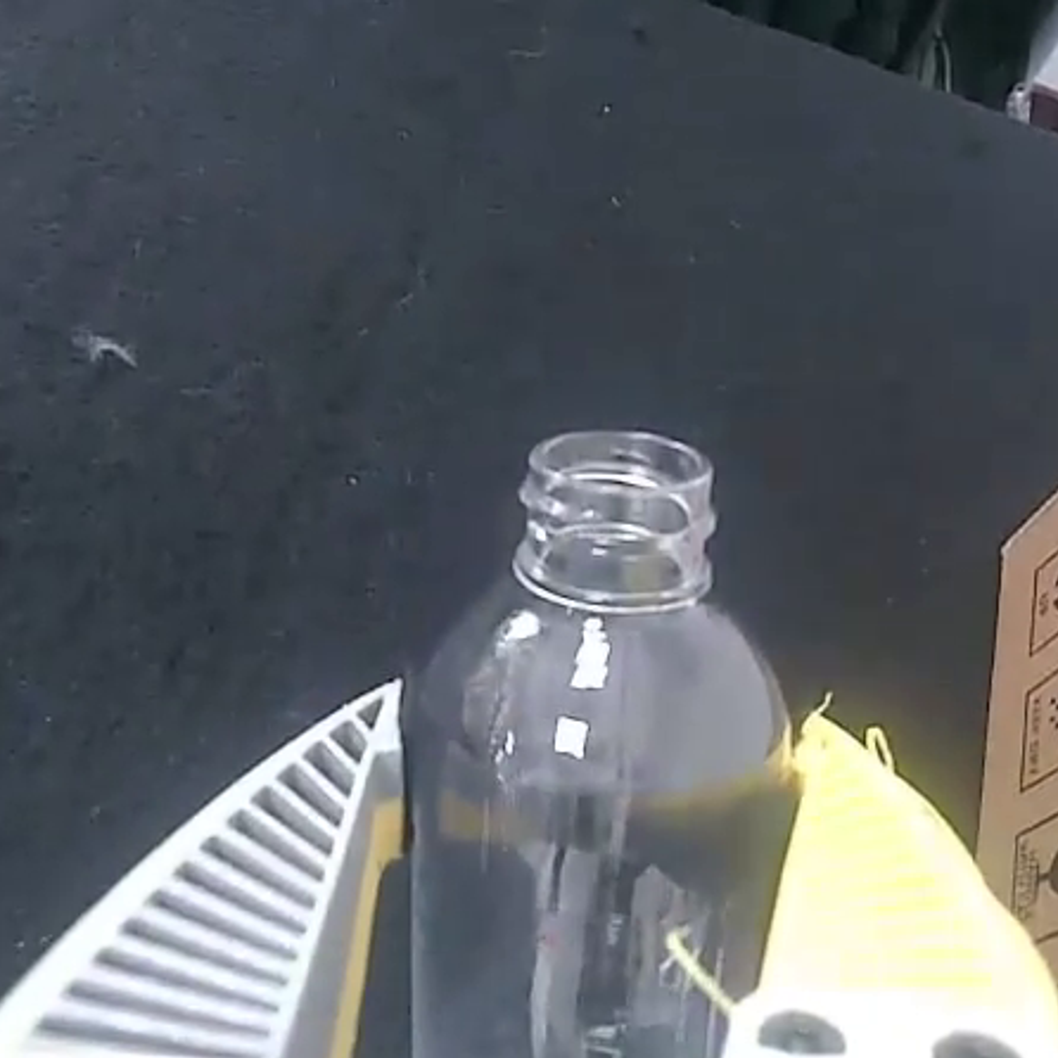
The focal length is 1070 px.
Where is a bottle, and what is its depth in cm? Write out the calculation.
Position in the image: (603, 788)
Edges: (409, 785), (793, 785)
Size in the image = 793 - 409 = 384 px
True size ≈ 4.2 cm
Distance = focal length · true size / size in the image = 1070 · 4.2 / 384 = 11.7 cm
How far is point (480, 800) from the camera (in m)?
0.113
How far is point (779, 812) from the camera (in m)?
0.115
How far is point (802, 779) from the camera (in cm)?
11.9
